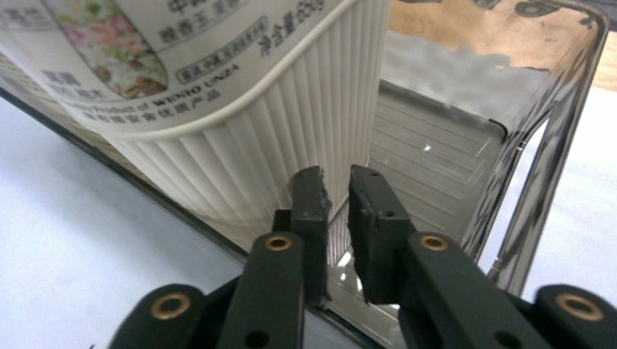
| point-to-point distance the tray wall at (540, 166)–the spot at (499, 28) | 8.2 centimetres. |
| the spot at (456, 79) compared to the tray wall at (540, 166), nearer | The tray wall at (540, 166). |
| the spot at (544, 217) camera distance | 8.7 centimetres. |
| further back: the spot at (607, 150) or the spot at (499, 28) | The spot at (607, 150). |
| the spot at (523, 114) depth estimate | 16.9 centimetres. |
| line length the spot at (607, 150) to the spot at (344, 259) | 16.2 centimetres. |
| depth reading for the spot at (344, 259) | 16.3 centimetres. |
| lens-to-spot at (153, 272) distance | 16.8 centimetres. |
